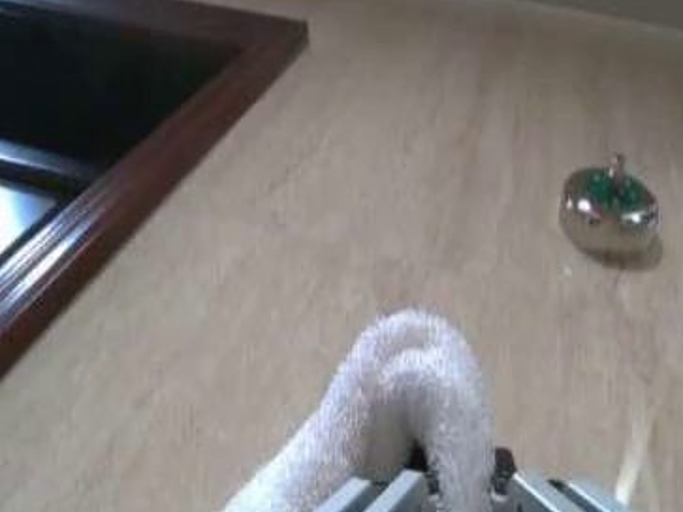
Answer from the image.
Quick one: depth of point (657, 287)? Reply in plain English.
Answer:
It's about 0.492 meters away.
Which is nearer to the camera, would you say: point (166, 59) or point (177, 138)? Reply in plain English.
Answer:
Pretty sure it's point (177, 138).
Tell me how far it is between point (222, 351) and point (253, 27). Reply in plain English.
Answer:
That's roughly 0.499 meters.
